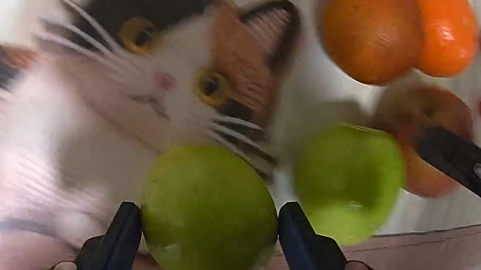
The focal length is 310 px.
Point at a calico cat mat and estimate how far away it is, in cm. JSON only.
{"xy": [42, 105], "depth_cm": 12.7}
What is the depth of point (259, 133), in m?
0.16
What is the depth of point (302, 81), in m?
0.16
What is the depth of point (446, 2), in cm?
13.9
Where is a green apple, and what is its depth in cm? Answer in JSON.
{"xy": [210, 215], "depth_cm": 9.8}
